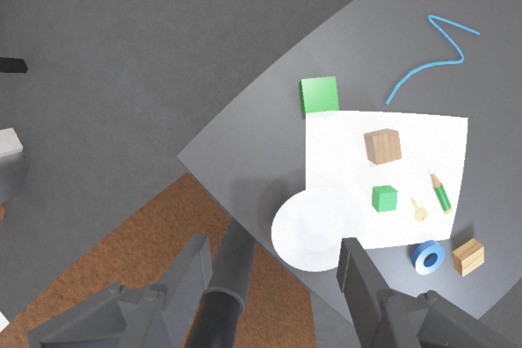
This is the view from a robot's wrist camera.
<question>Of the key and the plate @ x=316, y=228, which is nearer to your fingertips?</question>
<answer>plate</answer>
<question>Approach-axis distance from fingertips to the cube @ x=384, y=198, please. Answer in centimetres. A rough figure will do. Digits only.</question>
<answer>22</answer>
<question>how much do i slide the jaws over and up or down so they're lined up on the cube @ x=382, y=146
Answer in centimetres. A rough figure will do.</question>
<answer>14 right, then 3 up</answer>
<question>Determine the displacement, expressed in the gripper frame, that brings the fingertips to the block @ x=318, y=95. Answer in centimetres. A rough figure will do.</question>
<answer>5 right, then 9 up, then 21 forward</answer>
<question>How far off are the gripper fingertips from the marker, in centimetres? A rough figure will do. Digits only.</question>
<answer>36</answer>
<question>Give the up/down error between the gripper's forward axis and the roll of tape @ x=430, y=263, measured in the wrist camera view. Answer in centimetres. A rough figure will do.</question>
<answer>19 down</answer>
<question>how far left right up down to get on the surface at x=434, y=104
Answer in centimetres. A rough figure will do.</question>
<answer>25 right, then 10 up</answer>
